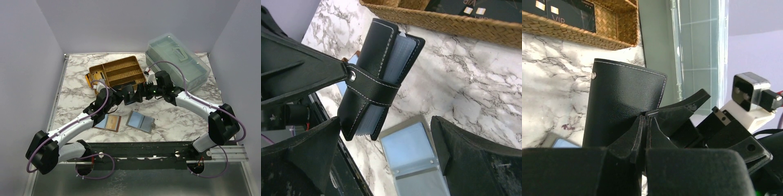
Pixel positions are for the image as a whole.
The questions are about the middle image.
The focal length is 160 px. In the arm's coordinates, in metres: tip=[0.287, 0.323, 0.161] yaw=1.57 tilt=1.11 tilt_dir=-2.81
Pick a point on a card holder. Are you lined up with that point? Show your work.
Card holder: pixel (377, 69)
Where the gripper would land if lowered vertically: (386, 120)
Gap right in the image ≈ 0.016 m (measured parallel to the ground, though from here the point appears left of the landing spot)
Gap up in the image ≈ 0.037 m
Image right, in the arm's axes = (cos(yaw), sin(yaw)) = (cos(1.57), sin(1.57)) = (0.001, 1.000)
Image up, in the arm's axes = (-sin(yaw), cos(yaw)) = (-1.000, 0.001)
Move = gap right * image right + gap up * image up = 0.016 * (0.001, 1.000) + 0.037 * (-1.000, 0.001) = (-0.037, 0.016) m
Target = tip + move = (0.287, 0.323) + (-0.037, 0.016) = (0.250, 0.339) m
Length of the move = sqrt((-0.037)^2 + 0.016^2) = 0.040 m
Lined up (within 0.02 m)? 0.040 >= 0.02, so no
